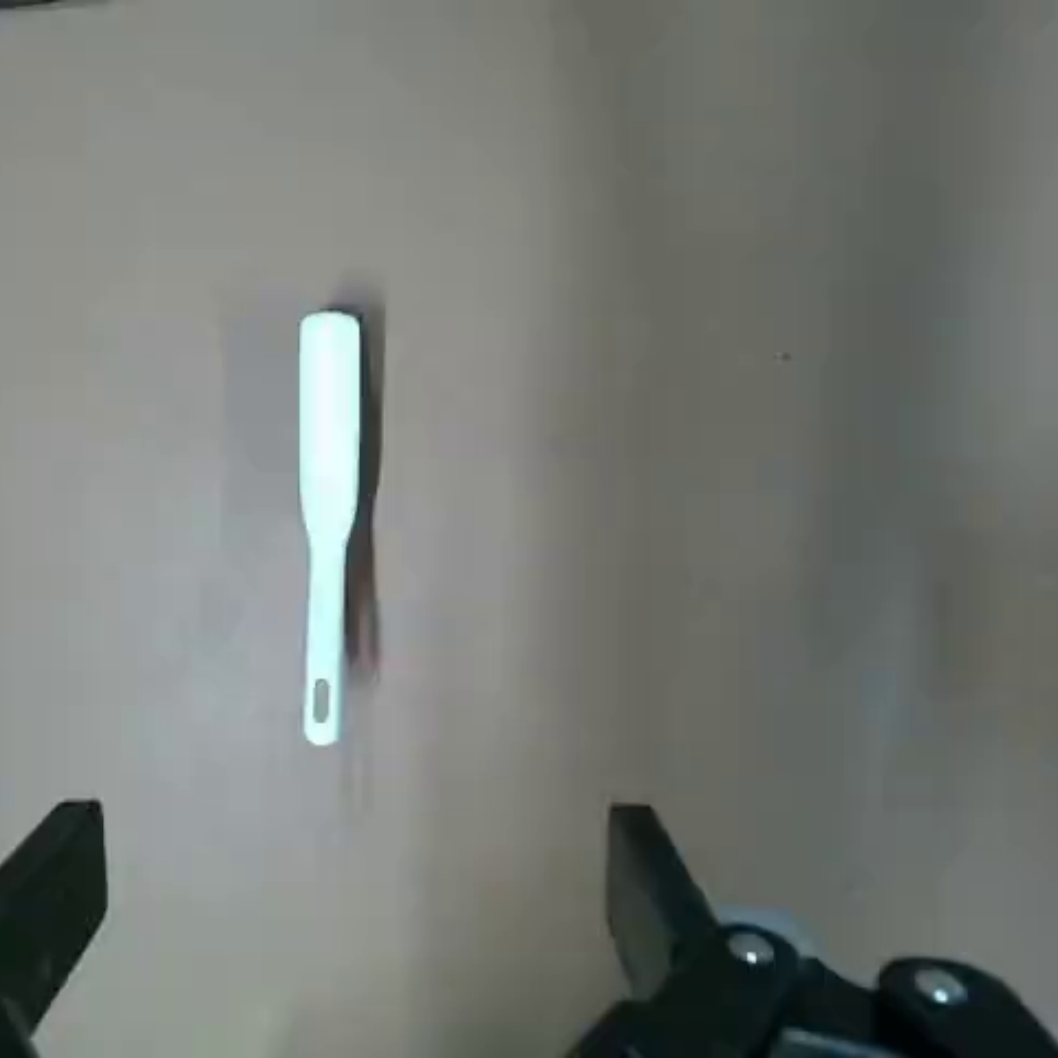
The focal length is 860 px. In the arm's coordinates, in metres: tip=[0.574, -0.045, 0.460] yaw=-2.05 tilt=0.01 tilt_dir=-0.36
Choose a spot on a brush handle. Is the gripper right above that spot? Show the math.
Brush handle: at (327, 560)
Going straight down, the gripper lands at: (407, 540)
Gap right in the picture ≈ -0.052 m
Gap up in the picture ≈ -0.008 m
Picture right, in the arm's axes = (cos(yaw), sin(yaw)) = (cos(-2.05), sin(-2.05)) = (-0.461, -0.887)
Picture up, in the arm's axes = (-sin(yaw), cos(yaw)) = (0.887, -0.461)
Move = gap right * picture right + gap up * picture up = -0.052 * (-0.461, -0.887) + (-0.008) * (0.887, -0.461) = (0.017, 0.050) m
New position = tip + move = (0.574, -0.045) + (0.017, 0.050) = (0.591, 0.005) m
Distance to move = sqrt(0.017^2 + 0.050^2) = 0.053 m
Lined up (within 0.02 m)? 0.053 >= 0.02, so no
